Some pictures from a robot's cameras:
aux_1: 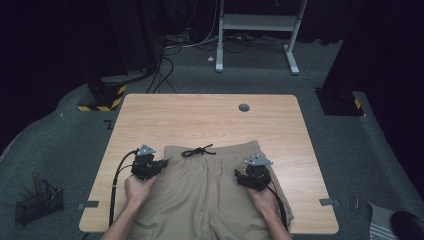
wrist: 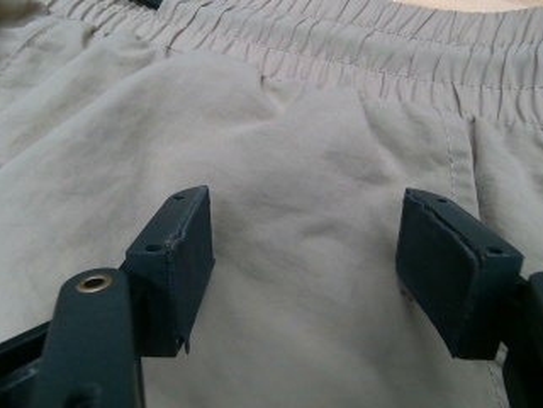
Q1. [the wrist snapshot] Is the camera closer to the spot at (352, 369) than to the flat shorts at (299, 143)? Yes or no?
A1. yes

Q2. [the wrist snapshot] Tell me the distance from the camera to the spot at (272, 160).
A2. 104 mm

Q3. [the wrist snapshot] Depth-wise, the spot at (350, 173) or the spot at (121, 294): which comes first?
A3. the spot at (121, 294)

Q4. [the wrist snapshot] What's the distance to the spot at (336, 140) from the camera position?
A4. 110 mm

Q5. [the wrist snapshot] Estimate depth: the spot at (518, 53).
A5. 141 mm

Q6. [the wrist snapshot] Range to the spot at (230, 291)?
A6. 92 mm

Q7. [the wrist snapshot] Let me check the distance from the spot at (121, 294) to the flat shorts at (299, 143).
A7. 67 mm

